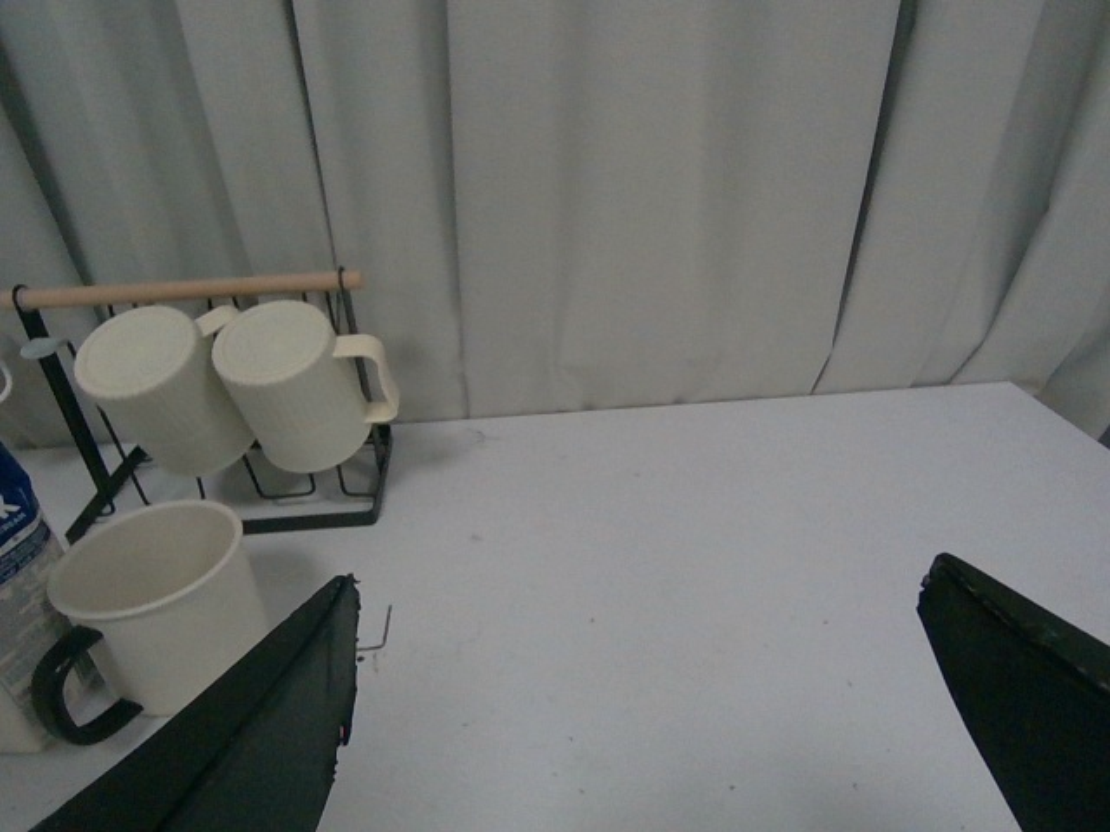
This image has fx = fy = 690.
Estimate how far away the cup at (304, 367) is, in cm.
46.5
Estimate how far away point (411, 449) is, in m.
0.612
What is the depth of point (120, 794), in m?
0.065
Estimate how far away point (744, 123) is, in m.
0.500
